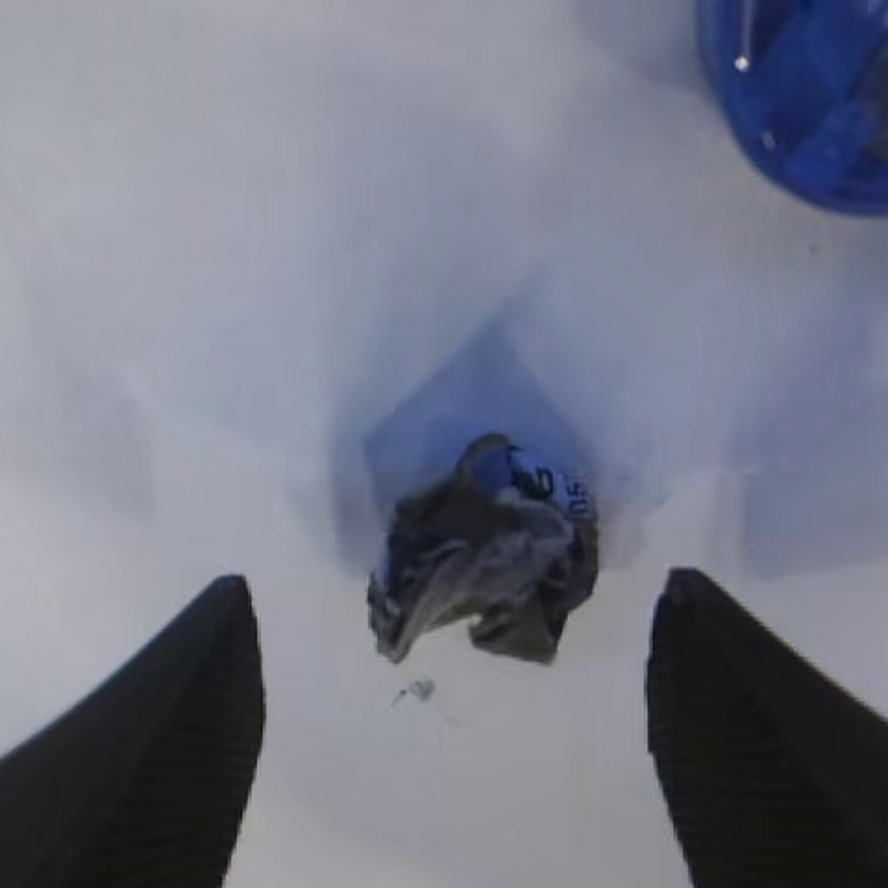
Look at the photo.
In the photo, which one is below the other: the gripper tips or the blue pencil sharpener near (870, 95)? the gripper tips
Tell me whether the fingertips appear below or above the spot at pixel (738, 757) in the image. above
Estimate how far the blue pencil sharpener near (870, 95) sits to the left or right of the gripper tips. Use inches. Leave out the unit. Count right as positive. 1.4
